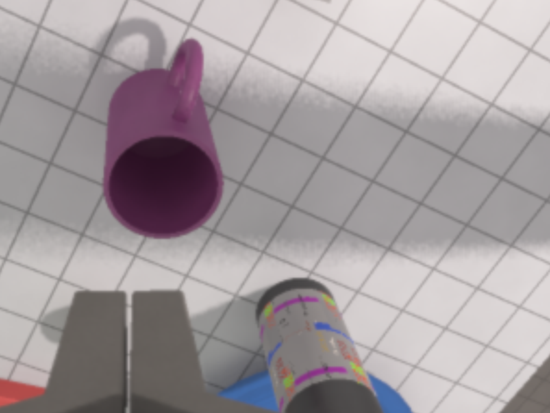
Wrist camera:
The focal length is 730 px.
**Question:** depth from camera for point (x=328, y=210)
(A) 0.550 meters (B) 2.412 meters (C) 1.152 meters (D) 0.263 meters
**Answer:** A

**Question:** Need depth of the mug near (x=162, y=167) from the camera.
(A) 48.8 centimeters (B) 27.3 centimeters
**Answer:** A

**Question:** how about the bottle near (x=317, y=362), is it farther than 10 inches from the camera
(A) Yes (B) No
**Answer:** A

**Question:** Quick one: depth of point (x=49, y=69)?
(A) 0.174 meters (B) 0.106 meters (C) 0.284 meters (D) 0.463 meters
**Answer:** D

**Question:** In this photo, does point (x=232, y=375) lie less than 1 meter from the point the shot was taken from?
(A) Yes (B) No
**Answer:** A

